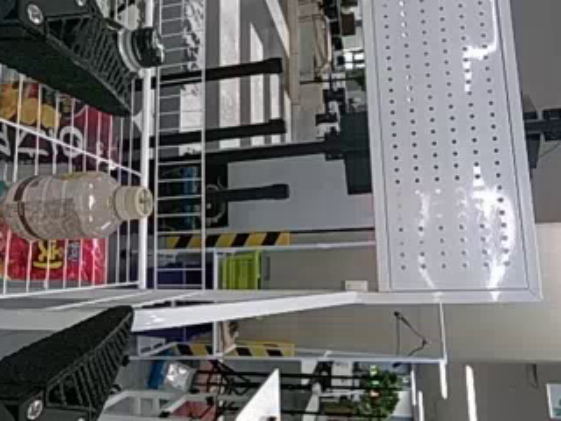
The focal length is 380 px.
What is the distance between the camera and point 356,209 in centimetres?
217.1

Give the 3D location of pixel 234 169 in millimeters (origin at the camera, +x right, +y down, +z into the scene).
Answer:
(-295, -262, 2427)

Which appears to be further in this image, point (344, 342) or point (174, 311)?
point (344, 342)

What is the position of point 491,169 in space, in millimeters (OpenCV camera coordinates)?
(267, -52, 476)

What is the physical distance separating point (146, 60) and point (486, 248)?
1.458 feet

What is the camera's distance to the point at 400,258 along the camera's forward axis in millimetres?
484

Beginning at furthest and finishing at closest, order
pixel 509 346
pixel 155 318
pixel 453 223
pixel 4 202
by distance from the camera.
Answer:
pixel 509 346 → pixel 453 223 → pixel 4 202 → pixel 155 318

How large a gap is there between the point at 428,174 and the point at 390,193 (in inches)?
2.16

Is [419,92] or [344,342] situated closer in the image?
[419,92]

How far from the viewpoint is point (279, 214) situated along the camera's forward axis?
7.438 feet

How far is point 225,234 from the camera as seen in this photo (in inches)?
89.59

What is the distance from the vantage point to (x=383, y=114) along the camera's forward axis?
0.51 meters

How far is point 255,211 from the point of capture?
231.2cm

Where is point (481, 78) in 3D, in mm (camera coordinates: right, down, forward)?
(264, -174, 494)

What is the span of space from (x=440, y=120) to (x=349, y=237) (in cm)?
167.0

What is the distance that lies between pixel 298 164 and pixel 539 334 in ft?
4.99

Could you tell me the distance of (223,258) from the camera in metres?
1.95

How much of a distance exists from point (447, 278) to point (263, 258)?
5.042ft

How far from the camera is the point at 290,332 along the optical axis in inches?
82.76

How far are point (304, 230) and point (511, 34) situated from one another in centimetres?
175.8

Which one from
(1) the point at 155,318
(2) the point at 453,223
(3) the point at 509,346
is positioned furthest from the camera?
(3) the point at 509,346

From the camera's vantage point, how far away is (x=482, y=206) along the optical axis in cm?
47.3

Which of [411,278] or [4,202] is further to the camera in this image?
[411,278]
